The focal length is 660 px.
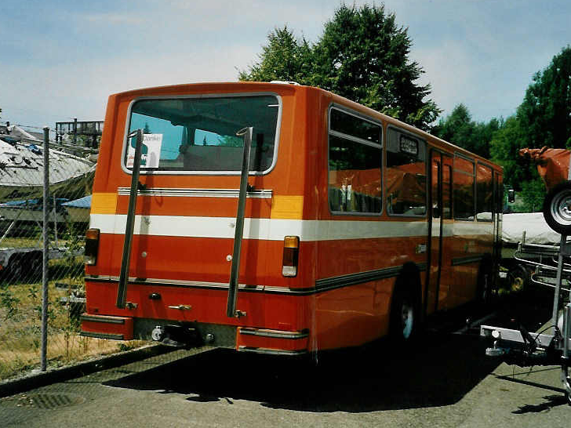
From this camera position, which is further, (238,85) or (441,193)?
(441,193)

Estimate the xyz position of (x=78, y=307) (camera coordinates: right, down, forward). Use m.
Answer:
(-2.92, 1.32, 9.21)

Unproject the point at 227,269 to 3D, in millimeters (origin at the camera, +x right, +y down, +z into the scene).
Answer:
(-533, 511, 6051)

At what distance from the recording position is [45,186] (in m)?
6.83

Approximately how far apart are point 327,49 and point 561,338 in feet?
91.4

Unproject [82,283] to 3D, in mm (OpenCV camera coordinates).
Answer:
(-3779, 1293, 12154)

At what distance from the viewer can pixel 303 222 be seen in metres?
5.84

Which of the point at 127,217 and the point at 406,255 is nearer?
the point at 127,217

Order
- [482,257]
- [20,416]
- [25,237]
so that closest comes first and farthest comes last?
[20,416], [482,257], [25,237]

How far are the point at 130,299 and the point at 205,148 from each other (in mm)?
1655

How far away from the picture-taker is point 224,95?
21.0 feet

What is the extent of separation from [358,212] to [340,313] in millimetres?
1093

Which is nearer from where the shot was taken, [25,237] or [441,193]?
[441,193]

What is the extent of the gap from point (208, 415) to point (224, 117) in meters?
2.82

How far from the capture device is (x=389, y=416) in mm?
5777

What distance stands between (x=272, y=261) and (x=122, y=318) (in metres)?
1.68

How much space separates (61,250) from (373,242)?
1116cm

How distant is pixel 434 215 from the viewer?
9.44 metres

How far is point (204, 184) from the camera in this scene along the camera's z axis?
20.6ft

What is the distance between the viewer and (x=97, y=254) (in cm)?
657

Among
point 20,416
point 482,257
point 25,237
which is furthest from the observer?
point 25,237

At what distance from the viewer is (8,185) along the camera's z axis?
49.0 ft

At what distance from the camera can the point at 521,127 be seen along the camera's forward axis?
3334 centimetres
